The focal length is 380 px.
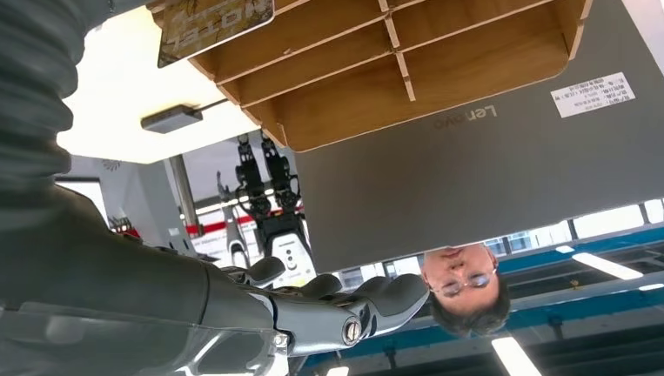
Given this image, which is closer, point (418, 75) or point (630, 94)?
point (418, 75)

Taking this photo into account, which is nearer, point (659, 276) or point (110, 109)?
point (110, 109)

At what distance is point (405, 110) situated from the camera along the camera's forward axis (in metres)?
0.268

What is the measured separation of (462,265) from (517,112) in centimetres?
59.3

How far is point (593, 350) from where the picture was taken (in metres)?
3.373

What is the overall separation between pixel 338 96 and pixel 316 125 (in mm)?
27

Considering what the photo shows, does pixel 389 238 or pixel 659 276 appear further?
pixel 659 276

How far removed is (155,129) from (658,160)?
0.585 metres

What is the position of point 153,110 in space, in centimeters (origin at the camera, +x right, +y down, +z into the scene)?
(-23.7, -10.3, 49.2)

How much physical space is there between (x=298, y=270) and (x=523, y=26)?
225.7 cm

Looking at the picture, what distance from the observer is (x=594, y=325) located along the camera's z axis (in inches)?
147.91

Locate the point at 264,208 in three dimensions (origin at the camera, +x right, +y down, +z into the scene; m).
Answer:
(-0.436, 0.134, 2.432)

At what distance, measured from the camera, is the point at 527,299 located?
4.429 metres

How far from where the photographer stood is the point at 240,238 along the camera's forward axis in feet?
7.928

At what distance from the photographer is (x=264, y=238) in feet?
7.858

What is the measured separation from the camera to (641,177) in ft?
1.120

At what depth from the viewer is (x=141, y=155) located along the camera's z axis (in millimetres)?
674
